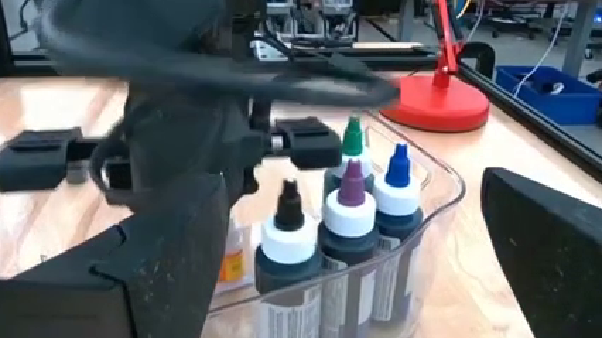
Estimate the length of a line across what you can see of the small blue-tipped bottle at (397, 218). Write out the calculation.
True size: about 10.5 cm
Opposite edges: (396, 324), (398, 145)
Size in the image = sqrt((398 - 396)^2 + (324 - 145)^2) = 179 px
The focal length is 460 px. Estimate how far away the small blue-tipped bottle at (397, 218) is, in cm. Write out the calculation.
Depth = focal length * true size / size in the image = 460 * 10.5 / 179 = 27.0 cm
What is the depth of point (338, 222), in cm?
24.4
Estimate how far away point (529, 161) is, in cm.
50.1
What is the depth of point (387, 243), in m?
0.265
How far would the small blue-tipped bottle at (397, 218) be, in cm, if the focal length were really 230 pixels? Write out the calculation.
Depth = focal length * true size / size in the image = 230 * 10.5 / 179 = 13.5 cm
